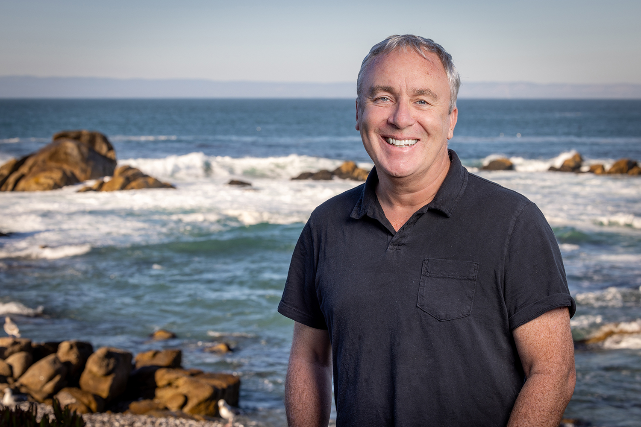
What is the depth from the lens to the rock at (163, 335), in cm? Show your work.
Edges: (151, 336), (176, 336)
True span parallel to the image plane ≈ 38.5 cm
Apparent span = 176 − 151 = 25 px
Focal length ≈ 580 px
Distance from the camera = focal length × true span / apparent span = 580 × 38.5 / 25 = 893.2 cm
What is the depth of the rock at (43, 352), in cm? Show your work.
Edges: (31, 344), (58, 344)
True span parallel to the image plane ≈ 34.0 cm
Apparent span = 58 − 31 = 27 px
Distance from the camera = focal length × true span / apparent span = 580 × 34.0 / 27 = 730.4 cm
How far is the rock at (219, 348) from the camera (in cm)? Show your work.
Edges: (204, 351), (228, 344)
True span parallel to the image plane ≈ 35.7 cm
Apparent span = √((228 − 204)² + (351 − 344)²) = 25 px
Distance from the camera = focal length × true span / apparent span = 580 × 35.7 / 25 = 828.2 cm
